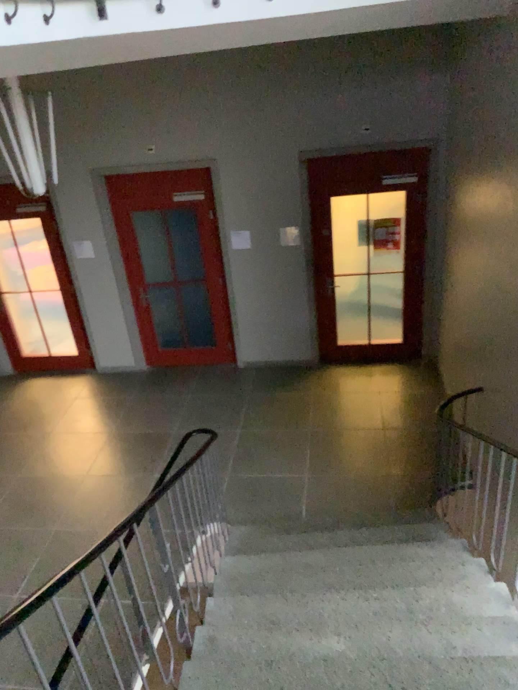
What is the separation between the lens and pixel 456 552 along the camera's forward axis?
3736 mm

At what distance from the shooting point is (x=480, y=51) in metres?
3.84

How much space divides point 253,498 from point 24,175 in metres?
3.09

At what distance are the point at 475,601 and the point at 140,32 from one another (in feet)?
11.1

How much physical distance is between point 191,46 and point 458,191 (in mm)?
2355

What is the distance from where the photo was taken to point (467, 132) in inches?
164

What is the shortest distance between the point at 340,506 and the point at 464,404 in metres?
1.34

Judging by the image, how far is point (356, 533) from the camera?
4.16 m

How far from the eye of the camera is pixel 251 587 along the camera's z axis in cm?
329

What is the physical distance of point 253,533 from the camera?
14.0 ft

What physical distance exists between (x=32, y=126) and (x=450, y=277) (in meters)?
3.31

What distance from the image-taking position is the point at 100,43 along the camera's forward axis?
2.86 meters

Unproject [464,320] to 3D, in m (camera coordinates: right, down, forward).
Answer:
(1.69, -0.14, 4.73)

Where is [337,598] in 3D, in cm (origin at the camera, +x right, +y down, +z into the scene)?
(43, 141, 312)

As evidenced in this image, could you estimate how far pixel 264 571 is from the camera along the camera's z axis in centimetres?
353

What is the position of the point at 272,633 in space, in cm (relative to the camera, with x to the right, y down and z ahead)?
(7, 141, 275)

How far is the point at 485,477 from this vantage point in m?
4.42
